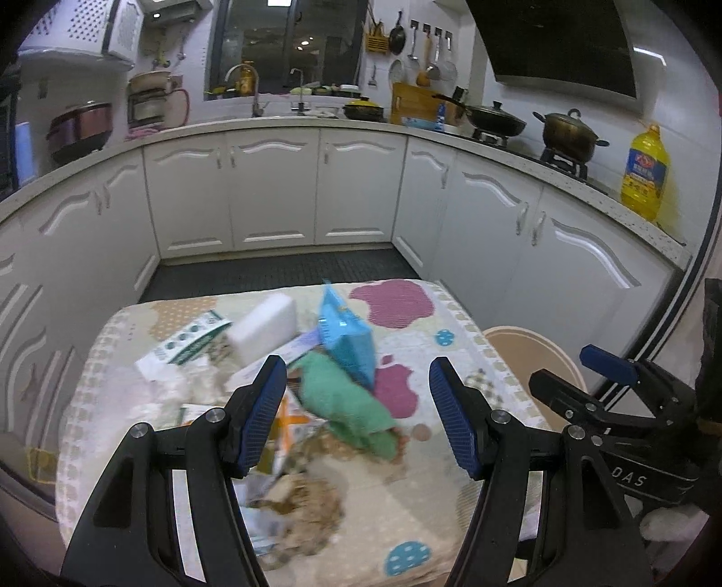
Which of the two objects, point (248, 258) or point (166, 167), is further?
point (248, 258)

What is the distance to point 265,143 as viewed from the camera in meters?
1.137

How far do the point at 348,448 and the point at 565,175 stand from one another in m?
0.754

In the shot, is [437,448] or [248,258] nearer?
[437,448]

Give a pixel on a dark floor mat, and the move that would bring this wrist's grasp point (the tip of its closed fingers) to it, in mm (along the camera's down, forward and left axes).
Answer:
(289, 267), offset (-188, 1306, 359)

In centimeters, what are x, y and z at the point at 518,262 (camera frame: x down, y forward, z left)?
(-10.6, 76.2, -50.2)

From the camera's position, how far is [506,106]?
1.180 metres

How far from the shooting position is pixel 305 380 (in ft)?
0.817

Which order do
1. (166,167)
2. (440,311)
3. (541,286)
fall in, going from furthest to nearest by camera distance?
1. (166,167)
2. (541,286)
3. (440,311)

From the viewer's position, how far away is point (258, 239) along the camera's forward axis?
143.0 cm

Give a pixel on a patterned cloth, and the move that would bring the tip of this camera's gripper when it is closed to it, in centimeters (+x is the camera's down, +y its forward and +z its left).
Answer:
(406, 497), offset (14.4, 6.7, -4.4)

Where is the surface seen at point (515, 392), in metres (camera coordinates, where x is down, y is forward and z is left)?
(0.122, 0.298, -0.200)

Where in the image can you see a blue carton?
(345, 343)

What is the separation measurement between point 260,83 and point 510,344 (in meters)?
2.014

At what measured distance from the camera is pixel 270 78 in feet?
4.547

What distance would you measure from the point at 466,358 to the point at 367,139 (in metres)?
1.276

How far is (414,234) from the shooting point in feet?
4.588

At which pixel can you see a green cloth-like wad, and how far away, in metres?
[348,402], 0.221 metres

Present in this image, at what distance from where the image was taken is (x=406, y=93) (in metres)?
1.312

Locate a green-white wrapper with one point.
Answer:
(190, 341)

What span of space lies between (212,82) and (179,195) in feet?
2.965

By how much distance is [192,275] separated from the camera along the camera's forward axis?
127.7 centimetres

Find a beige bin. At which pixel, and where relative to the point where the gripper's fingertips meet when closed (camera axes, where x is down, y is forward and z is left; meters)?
(533, 357), offset (0.097, 0.374, -0.380)
